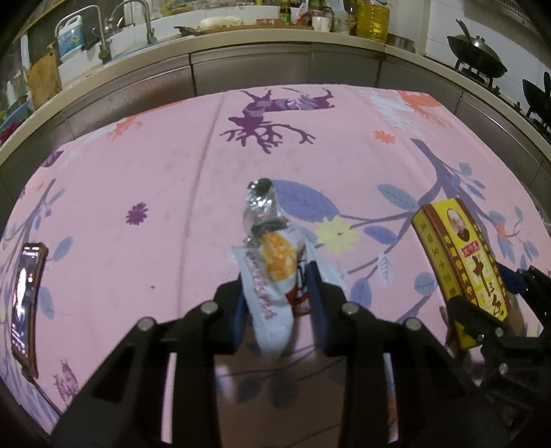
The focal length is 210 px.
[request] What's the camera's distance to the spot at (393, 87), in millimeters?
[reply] 648 mm.
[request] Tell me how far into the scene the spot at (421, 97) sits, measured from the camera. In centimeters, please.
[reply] It's 37.1 cm away.
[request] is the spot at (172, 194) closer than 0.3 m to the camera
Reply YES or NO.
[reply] YES
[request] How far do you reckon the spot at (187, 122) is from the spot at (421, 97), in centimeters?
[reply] It comes to 53.4 cm.
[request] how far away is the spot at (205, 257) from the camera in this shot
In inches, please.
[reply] 5.6 in from the camera.
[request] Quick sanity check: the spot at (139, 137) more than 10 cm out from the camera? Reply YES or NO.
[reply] YES
